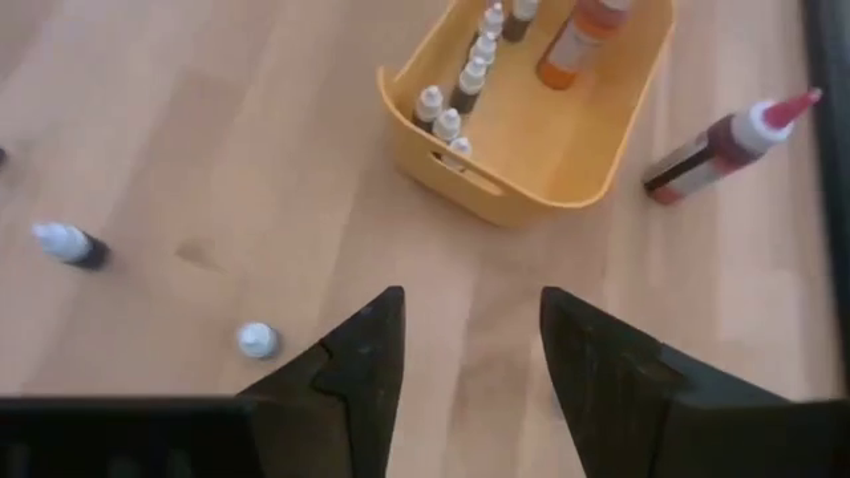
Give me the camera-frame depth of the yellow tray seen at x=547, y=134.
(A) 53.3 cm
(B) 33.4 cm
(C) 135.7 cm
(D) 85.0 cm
(B) 33.4 cm
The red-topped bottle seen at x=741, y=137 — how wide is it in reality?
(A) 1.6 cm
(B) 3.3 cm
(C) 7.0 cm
(B) 3.3 cm
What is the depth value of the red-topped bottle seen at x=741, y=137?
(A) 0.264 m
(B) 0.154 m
(A) 0.264 m
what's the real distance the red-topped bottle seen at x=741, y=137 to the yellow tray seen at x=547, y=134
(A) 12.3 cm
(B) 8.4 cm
(A) 12.3 cm
